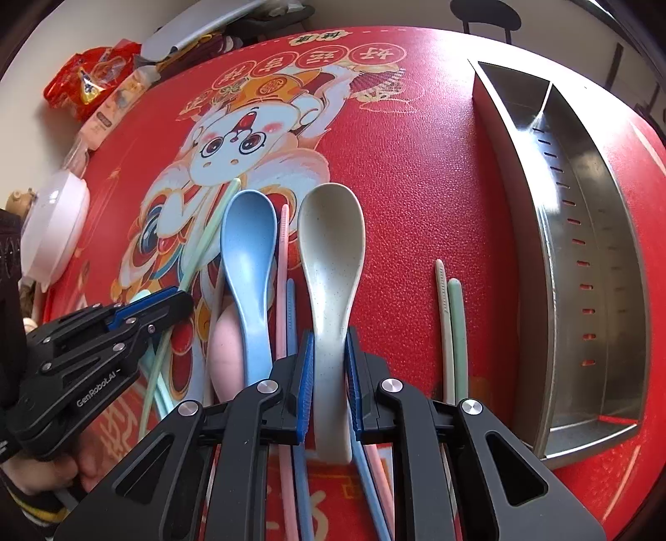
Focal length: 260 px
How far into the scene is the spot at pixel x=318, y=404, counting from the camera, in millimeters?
100 mm

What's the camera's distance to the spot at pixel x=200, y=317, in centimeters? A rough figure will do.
16 cm

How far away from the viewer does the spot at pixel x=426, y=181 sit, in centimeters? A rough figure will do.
15 cm

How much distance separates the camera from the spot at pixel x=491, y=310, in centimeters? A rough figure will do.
12 cm

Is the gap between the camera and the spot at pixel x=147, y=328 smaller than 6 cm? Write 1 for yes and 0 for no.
0

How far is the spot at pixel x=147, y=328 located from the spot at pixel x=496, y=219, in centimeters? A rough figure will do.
22 cm

